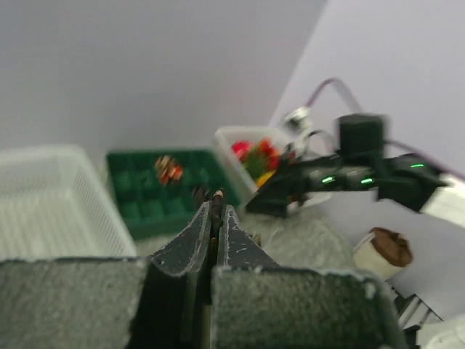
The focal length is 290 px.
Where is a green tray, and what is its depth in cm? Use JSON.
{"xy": [154, 210], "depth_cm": 71.8}
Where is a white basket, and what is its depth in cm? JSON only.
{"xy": [59, 212], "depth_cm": 63.4}
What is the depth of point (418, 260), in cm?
78.1
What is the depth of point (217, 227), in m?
0.11
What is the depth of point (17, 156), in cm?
58.9
